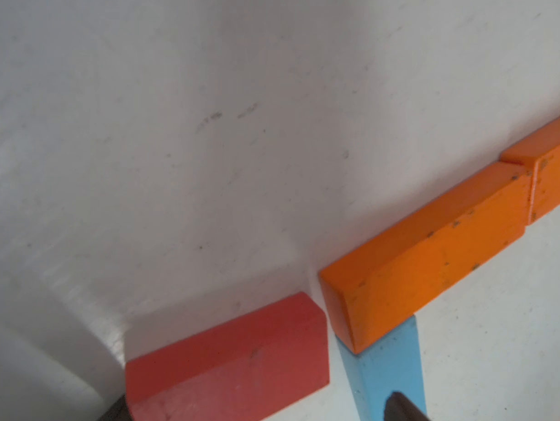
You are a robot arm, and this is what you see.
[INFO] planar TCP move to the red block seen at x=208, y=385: 1.1cm to the left and 1.2cm up
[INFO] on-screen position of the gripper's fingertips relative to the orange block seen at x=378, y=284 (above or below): below
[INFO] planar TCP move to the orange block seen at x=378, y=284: 4.3cm to the right and 2.6cm up
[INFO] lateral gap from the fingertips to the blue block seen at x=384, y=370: 5.3cm to the right
